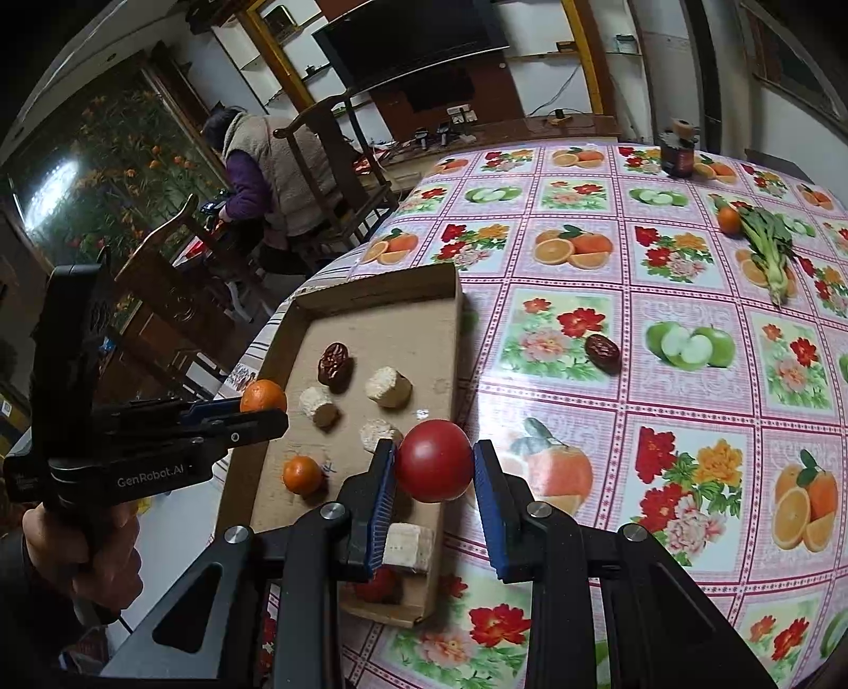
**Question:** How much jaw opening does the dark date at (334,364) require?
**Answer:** 3.7cm

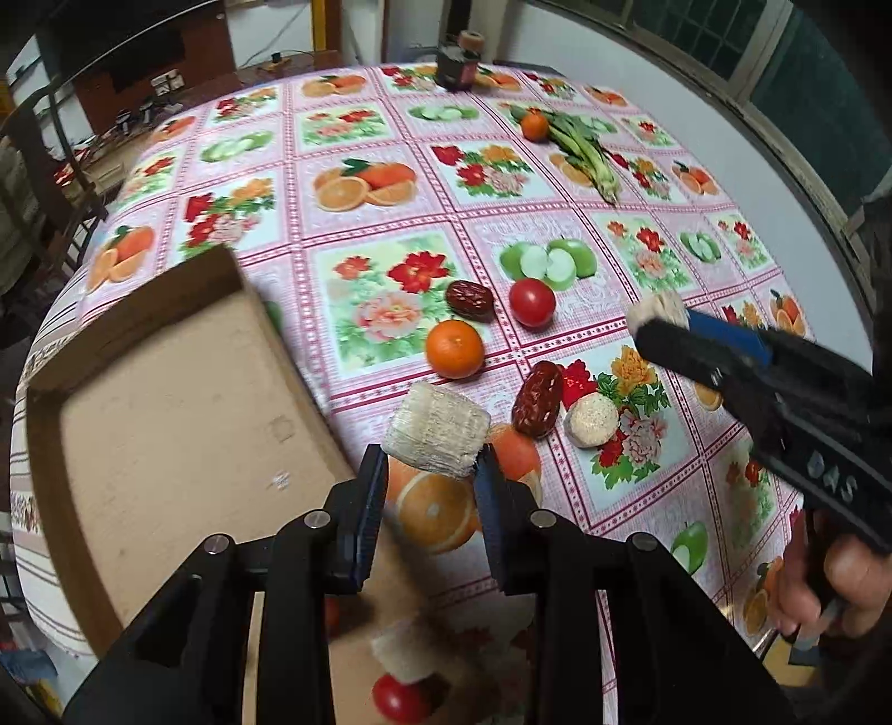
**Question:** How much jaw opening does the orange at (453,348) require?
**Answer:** 3.3cm

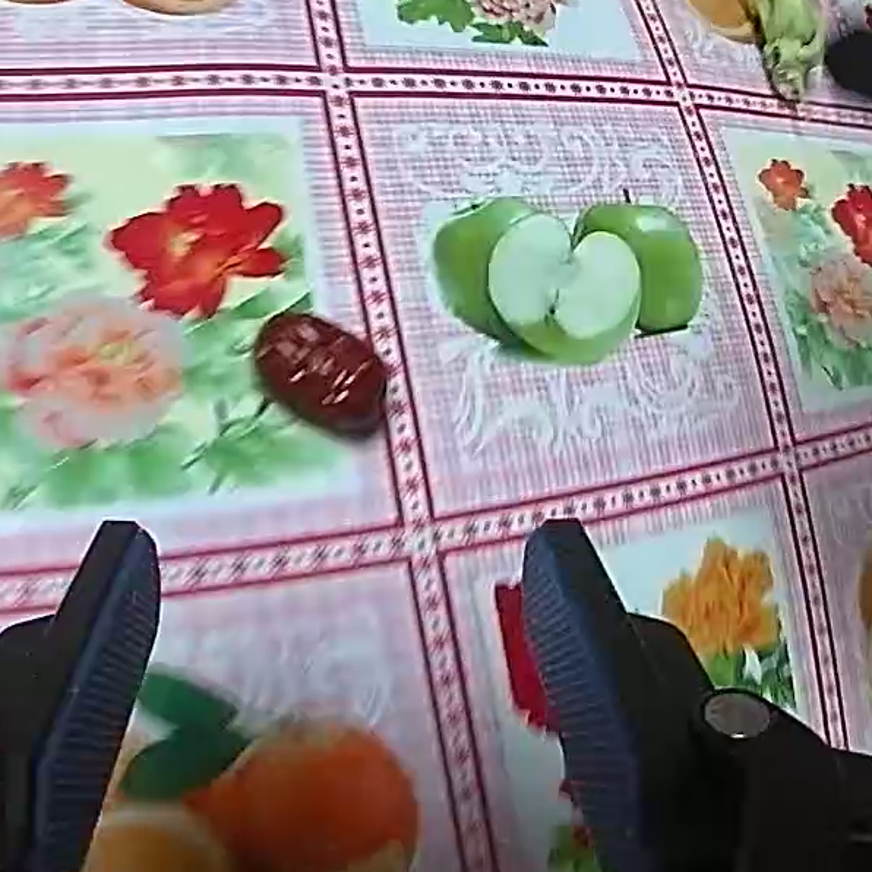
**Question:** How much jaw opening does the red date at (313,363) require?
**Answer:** 2.1cm

